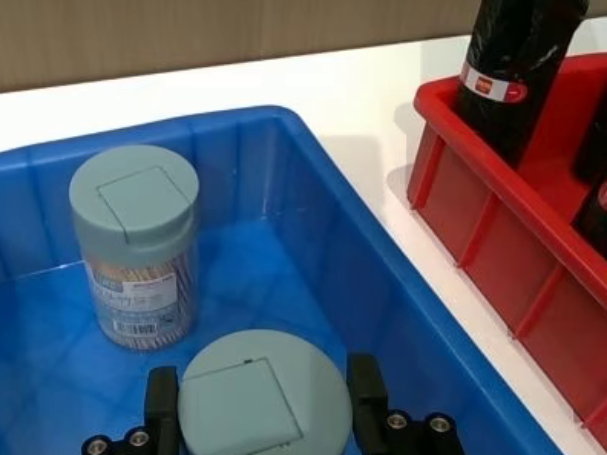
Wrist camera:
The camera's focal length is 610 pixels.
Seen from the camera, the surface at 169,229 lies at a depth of 215 mm.
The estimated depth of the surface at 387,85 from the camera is 466 mm.
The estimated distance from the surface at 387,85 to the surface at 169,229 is 296 mm.
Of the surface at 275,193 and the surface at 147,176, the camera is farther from the surface at 275,193.
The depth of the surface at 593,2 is 576 mm.
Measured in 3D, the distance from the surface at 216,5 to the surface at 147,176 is 242 mm.
